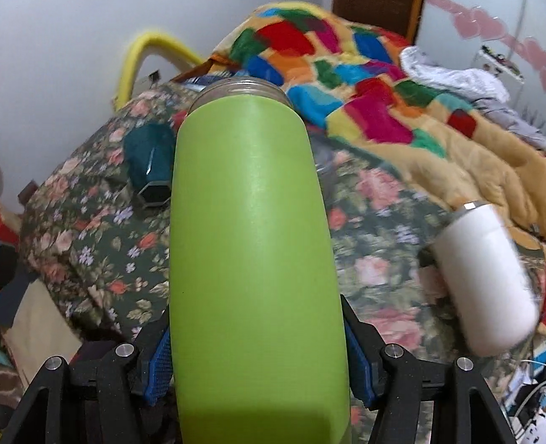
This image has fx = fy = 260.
### Q: distance between the lime-green cup at column 255, row 259 and the point at column 137, row 101? [cm]
around 60.5 cm

### Find the distance between the point at column 137, row 101 and the camera. [cm]
around 50.2 cm

### how far apart the point at column 82, row 63 and the point at column 300, row 193
[cm]
around 130.1 cm

### I want the depth gap: how far behind the point at column 300, row 193 is the point at column 419, row 213? [cm]
around 19.5 cm

